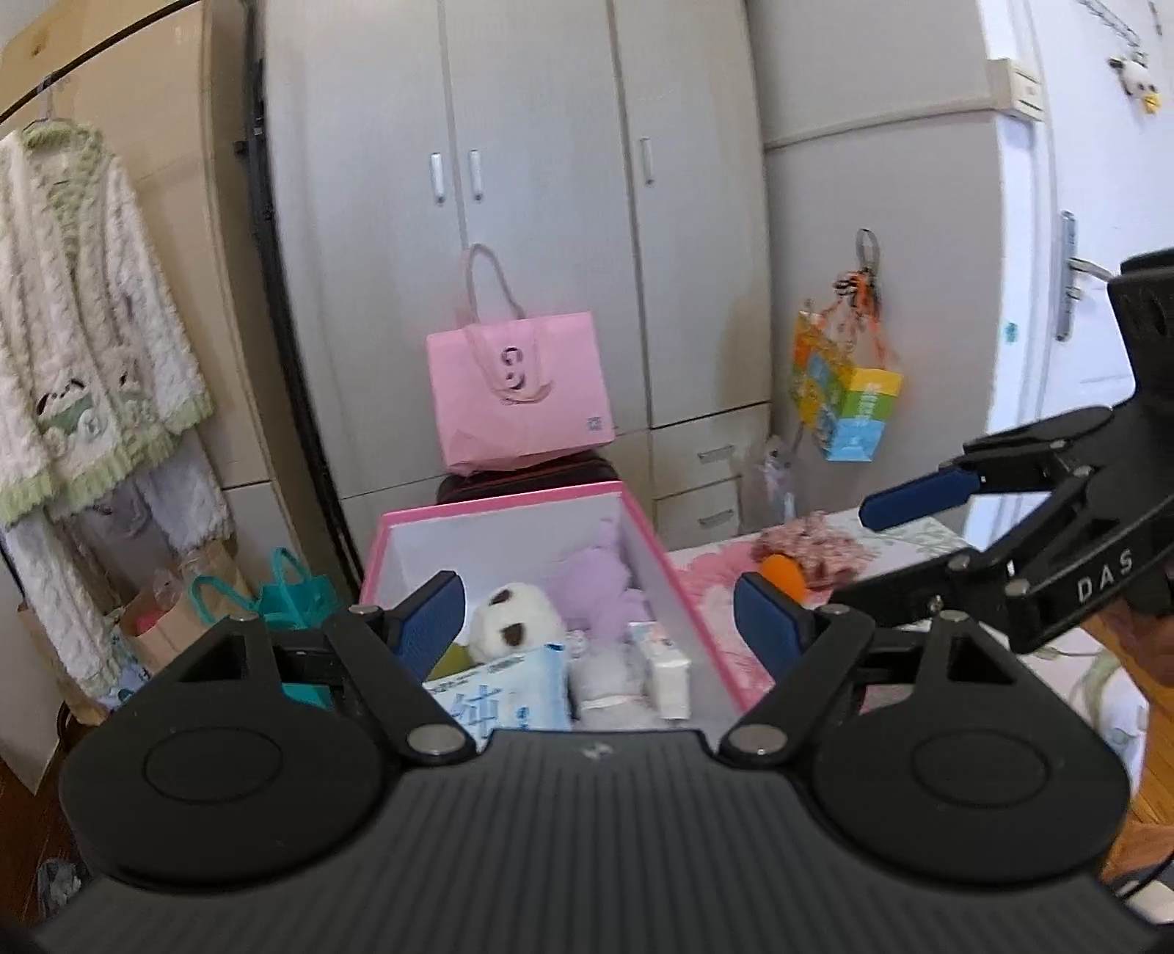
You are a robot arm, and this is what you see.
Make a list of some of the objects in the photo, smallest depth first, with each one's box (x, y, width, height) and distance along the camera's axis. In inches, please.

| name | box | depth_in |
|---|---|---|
| blue white packet | [423, 644, 149, 106] | 12.3 |
| white small box | [629, 622, 62, 98] | 12.7 |
| panda plush toy | [468, 583, 98, 81] | 14.6 |
| purple plush toy | [544, 519, 108, 125] | 16.8 |
| pink cloth | [752, 511, 120, 79] | 17.6 |
| orange ball | [759, 554, 49, 50] | 17.7 |
| pink storage box | [362, 483, 378, 261] | 18.0 |
| brown paper bag | [120, 542, 131, 133] | 30.5 |
| yellow blue gift bag | [790, 230, 113, 232] | 34.5 |
| pink tote bag | [426, 244, 189, 232] | 38.9 |
| teal bag | [188, 547, 155, 82] | 39.0 |

